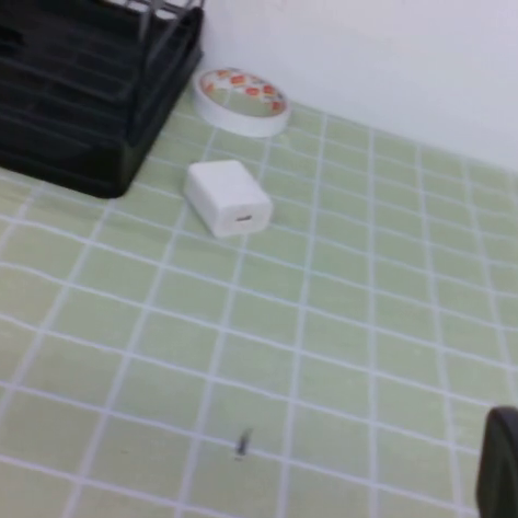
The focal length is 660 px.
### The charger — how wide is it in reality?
I'd put it at 5.2 cm.

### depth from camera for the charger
I'd estimate 48.3 cm.

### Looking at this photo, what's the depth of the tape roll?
Approximately 66.1 cm.

